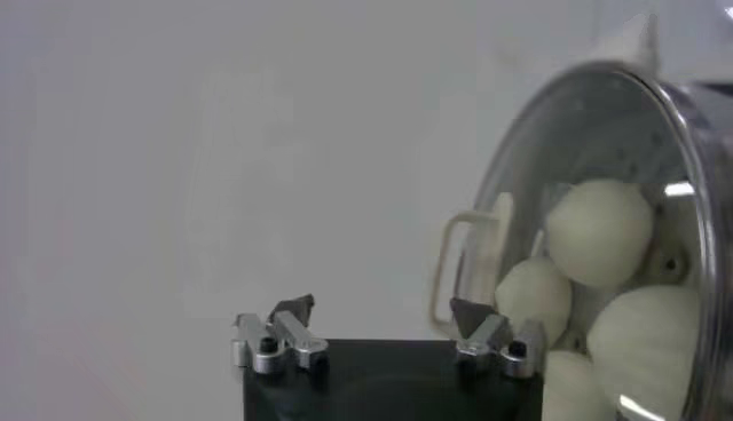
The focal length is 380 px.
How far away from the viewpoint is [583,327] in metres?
0.294

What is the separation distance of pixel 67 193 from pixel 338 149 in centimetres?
44.9

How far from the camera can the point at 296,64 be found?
63.0cm

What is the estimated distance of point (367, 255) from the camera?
2.005 ft

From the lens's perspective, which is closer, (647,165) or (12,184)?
(647,165)

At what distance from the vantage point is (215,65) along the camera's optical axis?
626 millimetres

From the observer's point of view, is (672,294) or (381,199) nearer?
(672,294)

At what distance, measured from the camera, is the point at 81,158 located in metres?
0.612

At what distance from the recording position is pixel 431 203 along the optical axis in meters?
0.618

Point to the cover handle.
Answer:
(471,269)

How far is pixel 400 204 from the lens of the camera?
61.7 centimetres

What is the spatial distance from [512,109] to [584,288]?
16.21 inches

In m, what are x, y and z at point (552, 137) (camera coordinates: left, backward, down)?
(-0.153, -0.312, -0.062)

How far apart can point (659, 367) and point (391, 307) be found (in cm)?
43.7

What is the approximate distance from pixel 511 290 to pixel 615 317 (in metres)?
0.124

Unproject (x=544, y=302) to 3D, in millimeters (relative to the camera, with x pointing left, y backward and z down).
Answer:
(-144, -306, 74)

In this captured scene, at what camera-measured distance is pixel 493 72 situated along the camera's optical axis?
633 mm

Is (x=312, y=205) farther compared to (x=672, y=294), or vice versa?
(x=312, y=205)
